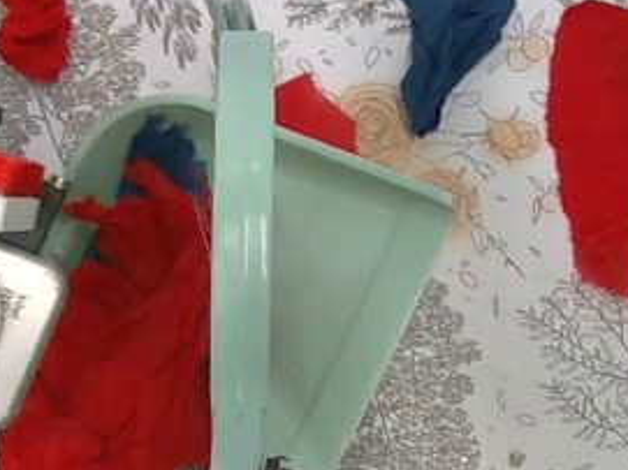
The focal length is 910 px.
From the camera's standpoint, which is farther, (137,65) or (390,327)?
(137,65)

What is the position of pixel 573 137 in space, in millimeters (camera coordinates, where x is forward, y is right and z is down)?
(377, 102, -37)

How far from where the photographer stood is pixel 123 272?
1.046 feet

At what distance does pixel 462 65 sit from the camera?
0.384 metres

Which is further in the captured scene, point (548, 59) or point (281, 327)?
point (548, 59)

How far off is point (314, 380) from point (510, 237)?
0.113 m

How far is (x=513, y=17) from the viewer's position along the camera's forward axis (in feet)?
1.288

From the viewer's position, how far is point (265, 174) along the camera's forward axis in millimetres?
149

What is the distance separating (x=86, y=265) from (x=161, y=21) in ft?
0.437

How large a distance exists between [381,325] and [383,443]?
7.8 cm

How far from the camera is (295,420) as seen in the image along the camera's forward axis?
0.999ft

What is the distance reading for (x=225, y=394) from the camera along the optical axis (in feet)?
0.438

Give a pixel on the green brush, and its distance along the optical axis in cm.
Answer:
(244, 269), 14.3 cm

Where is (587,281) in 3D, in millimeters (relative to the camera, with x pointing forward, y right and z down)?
(363, 106, 19)

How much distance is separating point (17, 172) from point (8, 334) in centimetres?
4.2

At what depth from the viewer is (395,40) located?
0.396 metres

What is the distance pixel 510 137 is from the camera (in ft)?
1.250

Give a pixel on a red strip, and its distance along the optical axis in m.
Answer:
(615, 130), 0.376 m
